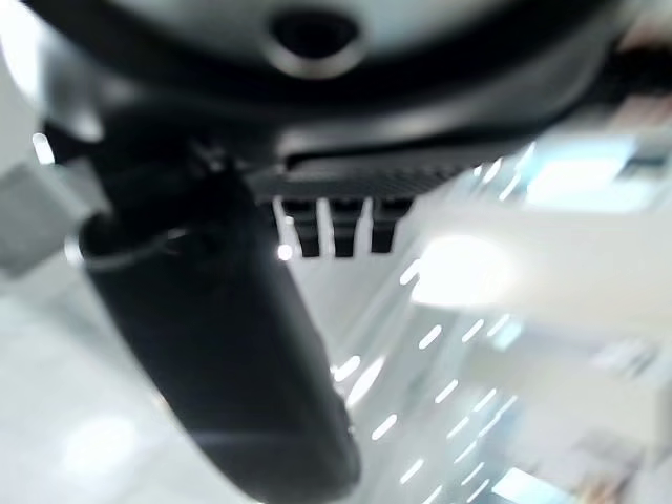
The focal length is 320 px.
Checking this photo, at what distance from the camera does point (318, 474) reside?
3.49 inches

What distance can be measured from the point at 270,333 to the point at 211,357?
0.012 metres

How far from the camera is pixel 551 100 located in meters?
0.051

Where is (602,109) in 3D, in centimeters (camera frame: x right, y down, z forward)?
(10.0, -5.7, 11.5)

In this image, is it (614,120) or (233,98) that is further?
(614,120)

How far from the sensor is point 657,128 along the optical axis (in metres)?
0.174

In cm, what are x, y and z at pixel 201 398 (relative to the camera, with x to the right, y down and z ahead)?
(-2.8, 2.9, 6.7)

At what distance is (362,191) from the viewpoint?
8.1cm

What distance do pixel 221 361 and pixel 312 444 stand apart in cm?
3.8

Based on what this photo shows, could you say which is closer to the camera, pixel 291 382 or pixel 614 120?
pixel 291 382

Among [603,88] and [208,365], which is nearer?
[208,365]

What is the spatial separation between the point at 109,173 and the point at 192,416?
0.052m

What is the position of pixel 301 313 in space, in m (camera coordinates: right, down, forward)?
(-0.007, 0.012, 0.074)

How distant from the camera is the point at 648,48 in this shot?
0.094 metres

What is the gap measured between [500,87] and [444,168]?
0.060 ft

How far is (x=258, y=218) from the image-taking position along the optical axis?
64 millimetres

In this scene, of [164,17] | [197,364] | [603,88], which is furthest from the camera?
[603,88]

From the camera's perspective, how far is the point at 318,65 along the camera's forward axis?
0.044 metres

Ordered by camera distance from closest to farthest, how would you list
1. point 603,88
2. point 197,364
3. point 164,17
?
point 164,17, point 197,364, point 603,88

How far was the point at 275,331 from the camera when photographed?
0.209ft

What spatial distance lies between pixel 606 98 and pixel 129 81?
14.4cm

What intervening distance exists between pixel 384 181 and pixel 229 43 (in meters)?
0.042

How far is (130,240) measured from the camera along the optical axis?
5.2 centimetres
